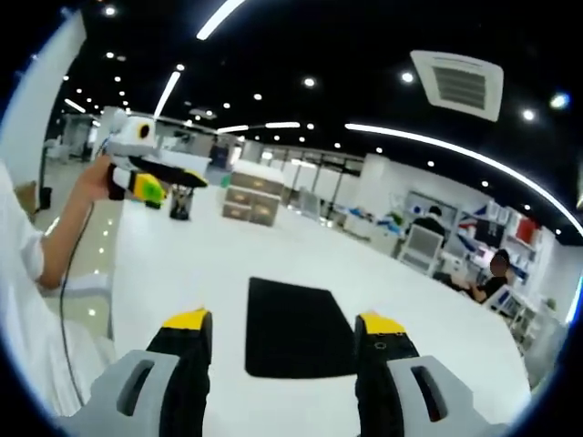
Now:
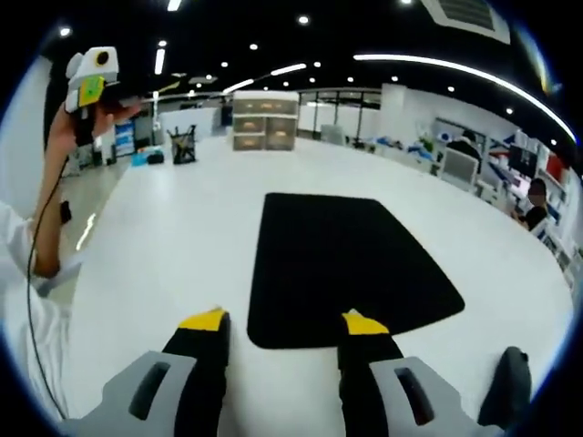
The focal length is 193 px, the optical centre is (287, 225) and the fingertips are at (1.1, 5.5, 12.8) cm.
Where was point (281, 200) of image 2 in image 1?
[262, 285]
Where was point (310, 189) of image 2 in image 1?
[283, 276]
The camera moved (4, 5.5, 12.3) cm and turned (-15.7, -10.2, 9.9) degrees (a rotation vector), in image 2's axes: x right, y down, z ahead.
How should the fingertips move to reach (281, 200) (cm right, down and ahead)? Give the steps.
In image 1: (262, 285)
Lens distortion: too large to triangulate
Estimated depth ≈ 29.2 cm
Right of the camera = (x - centre x) * depth / focal length = (281 - 287) * 29.2 / 193 = -0.9 cm
Down from the camera = (y - centre y) * depth / focal length = (200 - 225) * 29.2 / 193 = -3.8 cm
Offset = (right, down, depth) - fingertips = (-0.9, -3.8, 29.2) - (1.1, 5.5, 12.8) = (-2.0, -9.3, 16.4) cm
Between the fingers? no
